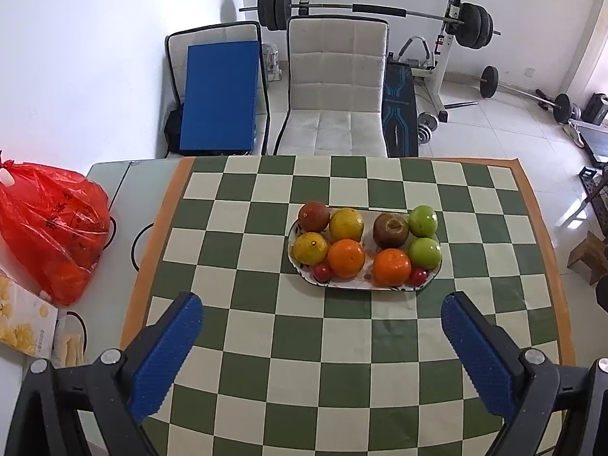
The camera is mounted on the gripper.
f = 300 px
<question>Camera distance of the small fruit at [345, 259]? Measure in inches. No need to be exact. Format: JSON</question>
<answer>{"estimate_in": 18}</answer>
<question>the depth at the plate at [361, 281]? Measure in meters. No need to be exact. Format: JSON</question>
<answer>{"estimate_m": 0.48}</answer>
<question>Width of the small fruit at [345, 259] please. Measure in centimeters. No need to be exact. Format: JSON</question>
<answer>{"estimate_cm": 6}</answer>
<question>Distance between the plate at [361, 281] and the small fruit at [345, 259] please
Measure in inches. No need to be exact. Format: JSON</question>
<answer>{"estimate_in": 2}</answer>
